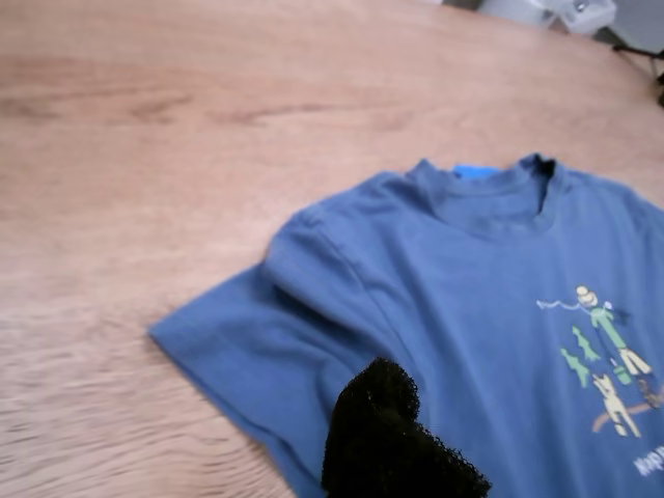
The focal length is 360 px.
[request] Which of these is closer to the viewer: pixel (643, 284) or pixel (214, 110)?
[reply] pixel (214, 110)
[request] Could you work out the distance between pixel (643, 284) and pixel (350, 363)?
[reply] about 12.3 inches
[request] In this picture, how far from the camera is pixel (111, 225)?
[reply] about 8.3 inches
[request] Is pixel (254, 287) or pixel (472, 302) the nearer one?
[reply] pixel (254, 287)
